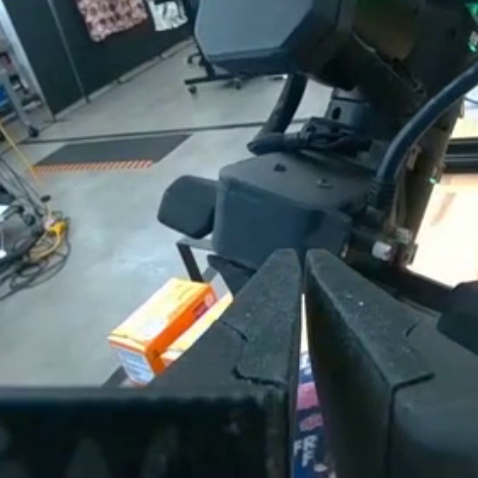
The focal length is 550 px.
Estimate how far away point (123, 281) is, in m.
2.489
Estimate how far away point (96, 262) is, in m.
2.719
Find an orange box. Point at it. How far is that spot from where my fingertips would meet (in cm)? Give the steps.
Where the fingertips would meet: at (302, 273), depth ≈ 11.0 cm
Orange box: at (184, 298), depth ≈ 40.5 cm
Ahead = object depth - fingertip depth = 40.5 - 11.0 = 29.5 cm
Right of the fingertips ≈ -5.9 cm
Down from the fingertips ≈ 7.0 cm
Total distance = √(ahead² + right² + down²) = √(29.5² + (-5.9)² + 7.0²) = 30.9 cm
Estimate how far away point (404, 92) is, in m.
0.221
